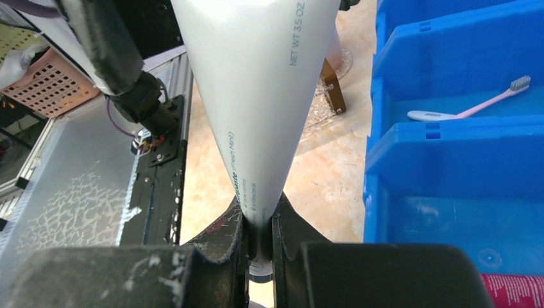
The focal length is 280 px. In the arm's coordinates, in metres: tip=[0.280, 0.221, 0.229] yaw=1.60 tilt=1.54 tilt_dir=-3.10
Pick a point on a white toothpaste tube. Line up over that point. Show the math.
White toothpaste tube: at (256, 96)
Spot straight below the gripper: (338, 285)
Error right in the image ≈ 0.031 m (measured in the arm's xy plane; from this camera angle, the point appears left of the landing spot)
Error up in the image ≈ -0.024 m (measured in the arm's xy plane; from this camera angle, the point appears above the landing spot)
Image right, in the arm's axes = (cos(yaw), sin(yaw)) = (cos(1.60), sin(1.60)) = (-0.029, 1.000)
Image up, in the arm's axes = (-sin(yaw), cos(yaw)) = (-1.000, -0.029)
Move = error right × image right + error up × image up = 0.031 × (-0.029, 1.000) + (-0.024) × (-1.000, -0.029) = (0.023, 0.032) m
Goal = tip + move = (0.280, 0.221) + (0.023, 0.032) = (0.303, 0.253) m
Length of the move = √(0.023² + 0.032²) = 0.039 m
Already lined up (within 0.02 m)? 0.039 ≥ 0.02, so no
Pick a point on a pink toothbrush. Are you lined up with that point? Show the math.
Pink toothbrush: at (490, 102)
Spot straight below the gripper: (338, 285)
Error right in the image ≈ 0.221 m
Error up in the image ≈ 0.182 m
Image right, in the arm's axes = (cos(yaw), sin(yaw)) = (cos(1.60), sin(1.60)) = (-0.029, 1.000)
Image up, in the arm's axes = (-sin(yaw), cos(yaw)) = (-1.000, -0.029)
Move = error right × image right + error up × image up = 0.221 × (-0.029, 1.000) + 0.182 × (-1.000, -0.029) = (-0.188, 0.216) m
Goal = tip + move = (0.280, 0.221) + (-0.188, 0.216) = (0.092, 0.437) m
Length of the move = √((-0.188)² + 0.216²) = 0.286 m
Lined up (within 0.02 m)? 0.286 ≥ 0.02, so no
